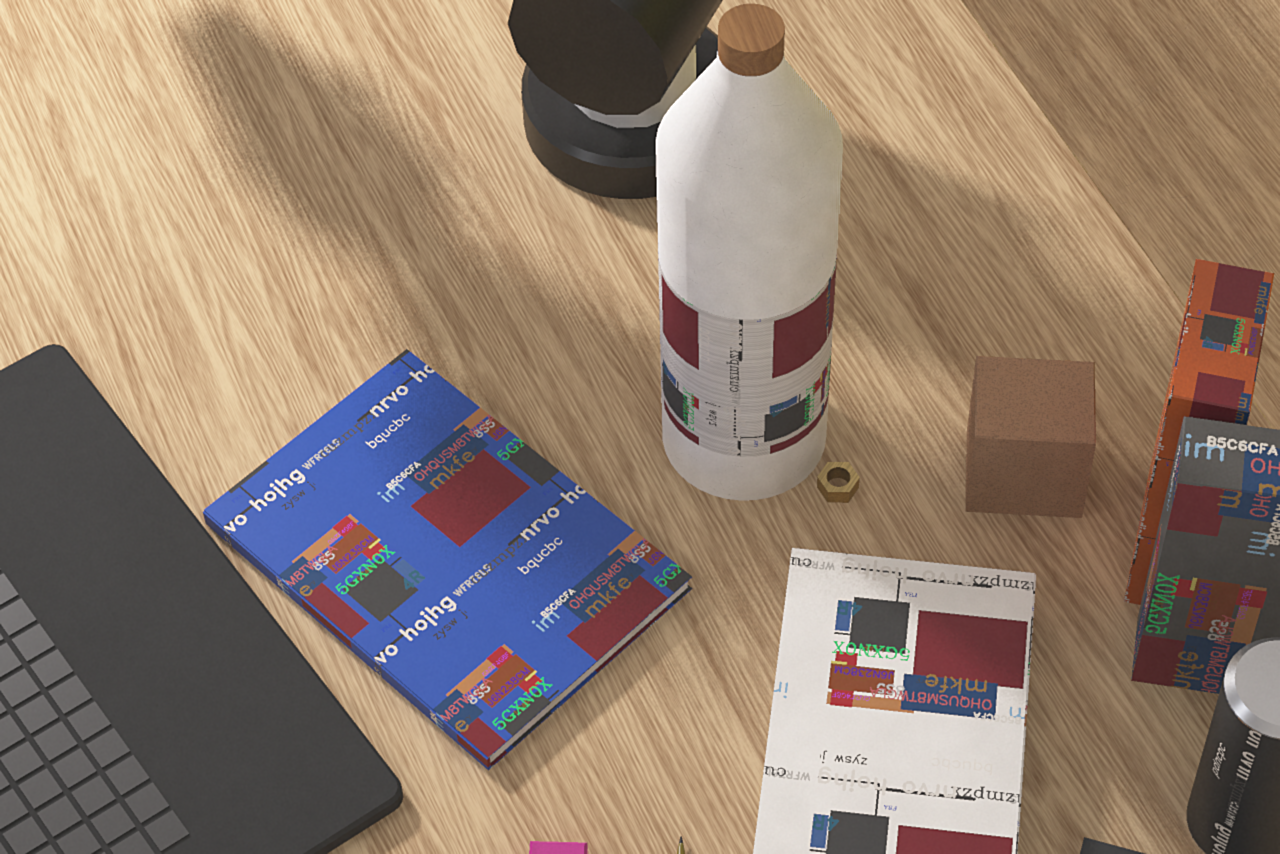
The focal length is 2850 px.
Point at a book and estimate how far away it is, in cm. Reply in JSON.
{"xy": [448, 556], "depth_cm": 147.1}
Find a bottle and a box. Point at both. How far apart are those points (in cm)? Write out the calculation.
Bottle: pixel (747, 266), depth: about 134.4 cm
Box: pixel (1030, 436), depth: about 144.0 cm
Offset in the image plane: about 16.7 cm
Depth offset = 144.0 - 134.4 = 9.6 cm
Straight-line distance = sqrt(offset in the image plane^2 + depth offset^2) = sqrt(16.7^2 + 9.6^2) = 19.3 cm
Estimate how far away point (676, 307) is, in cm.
139.8
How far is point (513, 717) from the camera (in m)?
1.415
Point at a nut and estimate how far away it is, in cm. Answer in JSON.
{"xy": [841, 473], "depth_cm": 150.6}
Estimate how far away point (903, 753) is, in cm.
137.7
